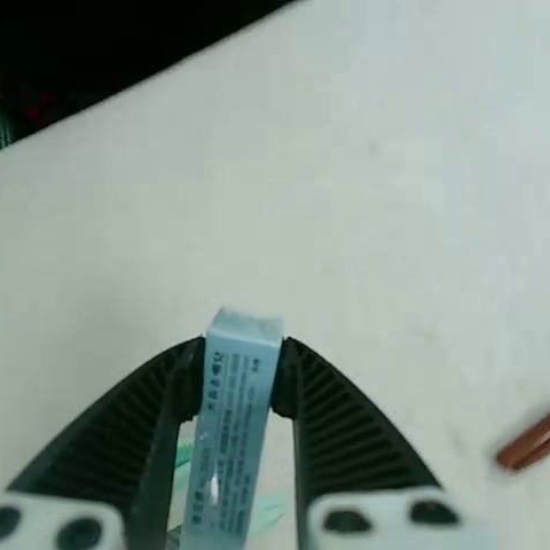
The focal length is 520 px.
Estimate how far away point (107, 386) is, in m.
0.371
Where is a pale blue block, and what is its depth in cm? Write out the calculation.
Position in the image: (232, 435)
Opposite edges: (195, 428), (264, 437)
Span in pixels = √((264 − 195)² + (437 − 428)²) = 70 px
Physical span ≈ 1.8 cm
Depth = focal length × physical span / span in pixels = 520 × 1.8 / 70 = 13.4 cm
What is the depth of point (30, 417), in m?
0.386
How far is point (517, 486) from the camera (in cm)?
28.1
